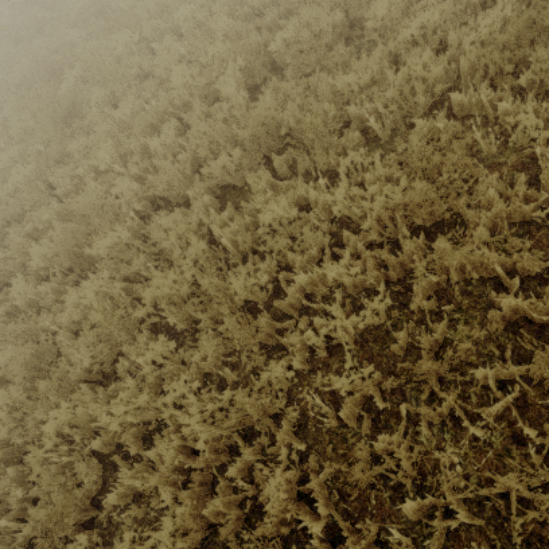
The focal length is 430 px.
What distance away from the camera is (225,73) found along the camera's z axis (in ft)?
21.4

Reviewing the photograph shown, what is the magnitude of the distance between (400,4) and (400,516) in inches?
218

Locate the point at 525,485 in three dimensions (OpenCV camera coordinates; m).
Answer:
(1.69, 1.41, 2.91)

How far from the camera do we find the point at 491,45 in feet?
14.4

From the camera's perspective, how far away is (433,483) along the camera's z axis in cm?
332

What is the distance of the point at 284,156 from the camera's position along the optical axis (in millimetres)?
5390

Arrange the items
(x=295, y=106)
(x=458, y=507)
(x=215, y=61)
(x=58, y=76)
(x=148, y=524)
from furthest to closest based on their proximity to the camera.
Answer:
(x=58, y=76) → (x=215, y=61) → (x=295, y=106) → (x=148, y=524) → (x=458, y=507)

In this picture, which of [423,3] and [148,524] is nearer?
[148,524]

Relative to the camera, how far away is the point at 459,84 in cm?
486

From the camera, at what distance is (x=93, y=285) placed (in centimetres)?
549

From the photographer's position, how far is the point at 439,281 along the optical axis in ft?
12.5

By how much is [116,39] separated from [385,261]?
7.91 metres

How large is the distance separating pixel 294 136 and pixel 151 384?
11.2ft

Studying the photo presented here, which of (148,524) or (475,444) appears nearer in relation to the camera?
(475,444)

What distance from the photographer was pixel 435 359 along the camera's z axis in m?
3.70

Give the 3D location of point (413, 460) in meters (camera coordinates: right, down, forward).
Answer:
(1.05, 1.39, 3.25)

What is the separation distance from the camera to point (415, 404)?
3620 millimetres

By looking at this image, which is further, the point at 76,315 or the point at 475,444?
the point at 76,315

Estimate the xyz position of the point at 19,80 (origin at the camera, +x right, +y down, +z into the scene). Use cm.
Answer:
(-615, -472, 1036)

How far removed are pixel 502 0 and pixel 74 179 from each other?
6771mm

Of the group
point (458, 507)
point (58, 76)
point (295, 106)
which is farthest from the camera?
point (58, 76)

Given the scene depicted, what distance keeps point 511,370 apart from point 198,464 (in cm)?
277

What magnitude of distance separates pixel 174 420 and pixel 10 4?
570 inches
